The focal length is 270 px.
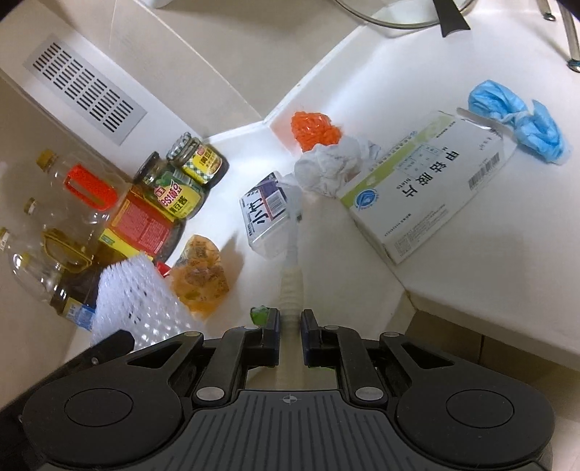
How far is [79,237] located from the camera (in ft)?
1.141

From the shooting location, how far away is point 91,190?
32.2 centimetres

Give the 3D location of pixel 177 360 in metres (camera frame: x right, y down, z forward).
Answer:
(-0.032, 0.032, 0.070)

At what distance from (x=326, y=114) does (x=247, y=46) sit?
145 mm

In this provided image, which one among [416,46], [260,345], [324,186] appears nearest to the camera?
[260,345]

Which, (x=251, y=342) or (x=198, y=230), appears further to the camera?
(x=198, y=230)

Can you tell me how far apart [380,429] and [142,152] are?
51.7 cm

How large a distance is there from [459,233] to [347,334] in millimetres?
115

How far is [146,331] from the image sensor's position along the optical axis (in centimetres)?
17.3

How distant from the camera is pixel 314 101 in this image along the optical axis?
1.082 feet

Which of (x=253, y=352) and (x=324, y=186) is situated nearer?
(x=253, y=352)

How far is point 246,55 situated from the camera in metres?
0.268

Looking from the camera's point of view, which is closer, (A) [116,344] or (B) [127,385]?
(B) [127,385]

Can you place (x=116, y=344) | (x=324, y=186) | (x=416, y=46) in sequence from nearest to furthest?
1. (x=116, y=344)
2. (x=324, y=186)
3. (x=416, y=46)

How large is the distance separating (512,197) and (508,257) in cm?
4.6

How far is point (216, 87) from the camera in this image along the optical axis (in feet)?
0.940

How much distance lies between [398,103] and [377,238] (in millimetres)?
207

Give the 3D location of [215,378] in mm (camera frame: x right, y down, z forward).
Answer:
(-19, 33, 63)

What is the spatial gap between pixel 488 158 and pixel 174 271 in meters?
0.283

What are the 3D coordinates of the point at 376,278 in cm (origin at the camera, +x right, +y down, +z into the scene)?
(6.0, 1.8, 17.5)

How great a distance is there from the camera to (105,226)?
0.349 metres

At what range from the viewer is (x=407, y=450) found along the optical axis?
3.7 cm

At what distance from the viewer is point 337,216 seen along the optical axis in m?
0.229
